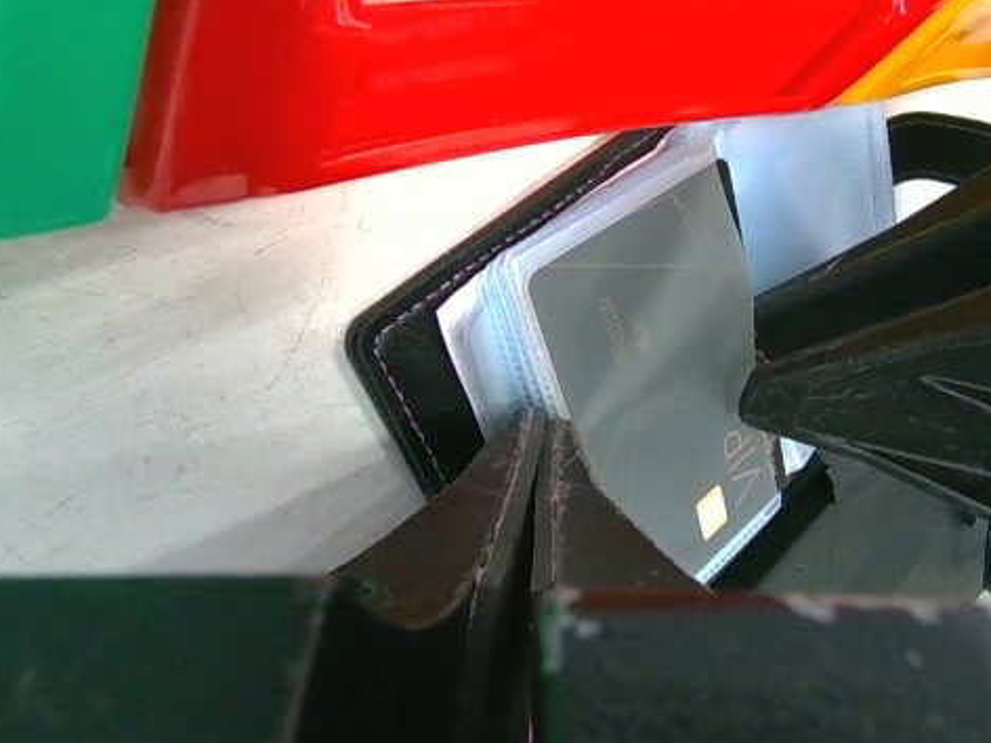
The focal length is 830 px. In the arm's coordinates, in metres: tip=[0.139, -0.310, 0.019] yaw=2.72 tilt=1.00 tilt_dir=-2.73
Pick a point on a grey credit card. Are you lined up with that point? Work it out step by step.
Grey credit card: at (645, 309)
Where the gripper would land if lowered straight down: (526, 429)
Error right in the image ≈ 0.025 m
Error up in the image ≈ 0.020 m
Image right, in the arm's axes = (cos(yaw), sin(yaw)) = (cos(2.72), sin(2.72)) = (-0.912, 0.409)
Image up, in the arm's axes = (-sin(yaw), cos(yaw)) = (-0.409, -0.912)
Move = error right · image right + error up · image up = 0.025 · (-0.912, 0.409) + 0.020 · (-0.409, -0.912) = (-0.031, -0.008) m
Target = tip + move = (0.139, -0.310) + (-0.031, -0.008) = (0.108, -0.318) m
Distance to move = √((-0.031)² + (-0.008)²) = 0.032 m
Lined up (within 0.02 m)? 0.032 ≥ 0.02, so no
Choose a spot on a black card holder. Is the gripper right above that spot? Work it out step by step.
Black card holder: at (393, 341)
Where the gripper would land if lowered straight down: (526, 429)
Error right in the image ≈ -0.026 m
Error up in the image ≈ 0.020 m
Image right, in the arm's axes = (cos(yaw), sin(yaw)) = (cos(2.72), sin(2.72)) = (-0.912, 0.409)
Image up, in the arm's axes = (-sin(yaw), cos(yaw)) = (-0.409, -0.912)
Move = error right · image right + error up · image up = -0.026 · (-0.912, 0.409) + 0.020 · (-0.409, -0.912) = (0.016, -0.029) m
Target = tip + move = (0.139, -0.310) + (0.016, -0.029) = (0.155, -0.339) m
Distance to move = √(0.016² + (-0.029)²) = 0.033 m
Lined up (within 0.02 m)? 0.033 ≥ 0.02, so no
